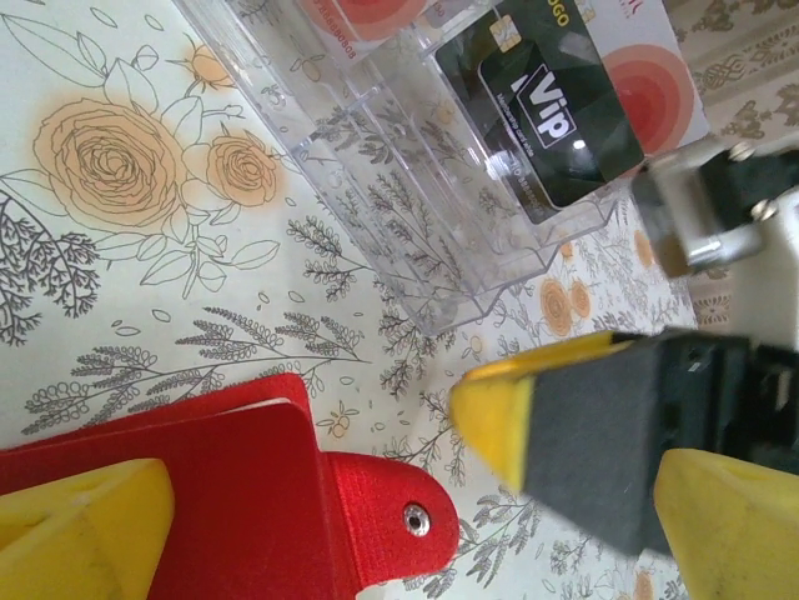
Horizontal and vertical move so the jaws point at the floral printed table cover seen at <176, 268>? Move 7.2 cm to the left and 1.6 cm up.
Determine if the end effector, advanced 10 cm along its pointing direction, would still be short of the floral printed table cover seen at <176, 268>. No.
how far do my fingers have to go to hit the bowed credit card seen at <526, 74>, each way Should be 4.6 cm to the right, 6.9 cm up and 14.3 cm forward.
